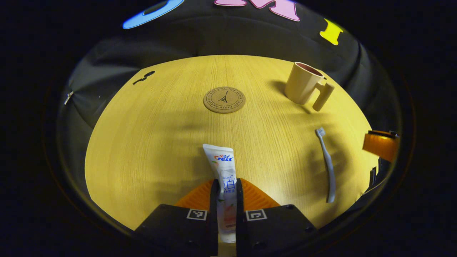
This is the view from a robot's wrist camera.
Distance of the round brown coaster from the lens? Tell me briefly.
About 10 inches.
Let me check the distance from the toothpaste at (219, 154) to the beige cup at (307, 79). Tell me briefly.
Roughly 9 inches.
Does the round brown coaster measure wider than 5.8 inches across? Write 1 for yes and 0 for no.
0
Roughly how far is the toothbrush at (319, 131) from the round brown coaster at (224, 99) in the actual scene? Tell me briefly.
Estimated: 9 inches.
